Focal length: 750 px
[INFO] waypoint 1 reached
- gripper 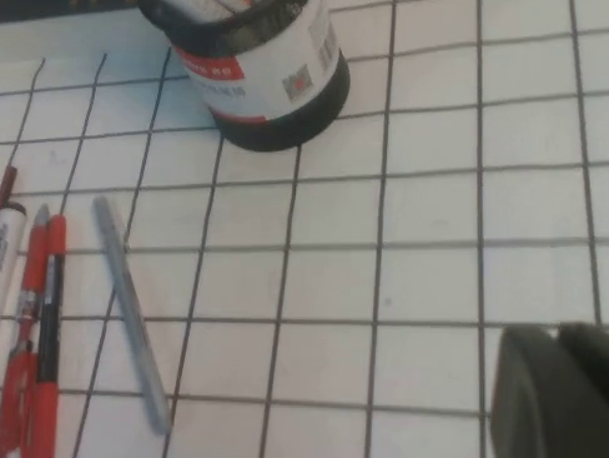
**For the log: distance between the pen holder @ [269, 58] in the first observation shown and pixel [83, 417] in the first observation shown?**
~20cm

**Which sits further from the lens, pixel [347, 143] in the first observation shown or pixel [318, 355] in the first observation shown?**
Pixel [347, 143] in the first observation shown

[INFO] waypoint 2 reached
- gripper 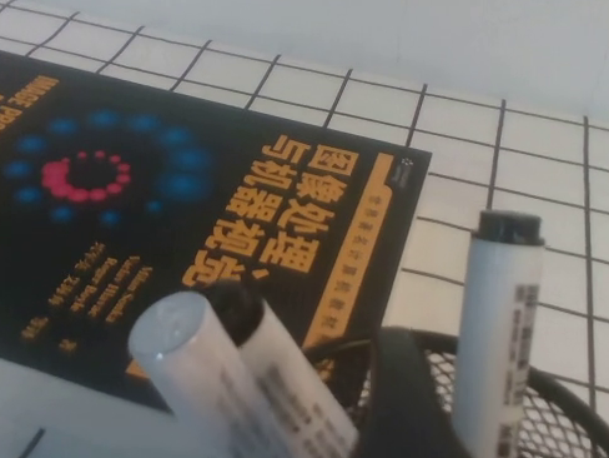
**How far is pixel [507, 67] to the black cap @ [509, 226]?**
~33cm

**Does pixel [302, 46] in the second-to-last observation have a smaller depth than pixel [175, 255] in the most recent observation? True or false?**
False

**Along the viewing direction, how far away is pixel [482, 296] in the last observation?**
~16cm

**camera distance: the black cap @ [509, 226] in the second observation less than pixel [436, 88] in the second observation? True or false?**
True

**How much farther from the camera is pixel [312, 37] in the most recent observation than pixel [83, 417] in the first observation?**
11cm

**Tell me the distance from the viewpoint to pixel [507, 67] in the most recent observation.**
~47cm

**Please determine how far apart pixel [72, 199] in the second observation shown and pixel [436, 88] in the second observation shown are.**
~26cm

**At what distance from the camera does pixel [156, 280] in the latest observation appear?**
~29cm

